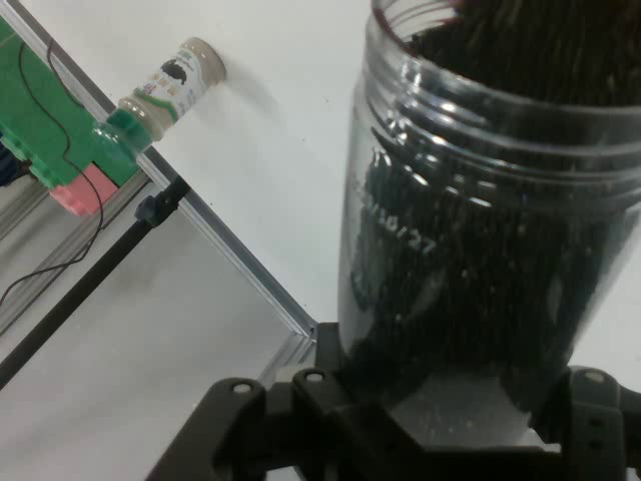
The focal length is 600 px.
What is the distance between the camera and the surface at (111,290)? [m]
1.789m
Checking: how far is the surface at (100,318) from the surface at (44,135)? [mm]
969mm
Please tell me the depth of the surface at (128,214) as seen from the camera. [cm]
257.5cm
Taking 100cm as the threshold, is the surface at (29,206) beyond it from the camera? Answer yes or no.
yes
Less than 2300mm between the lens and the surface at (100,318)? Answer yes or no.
yes
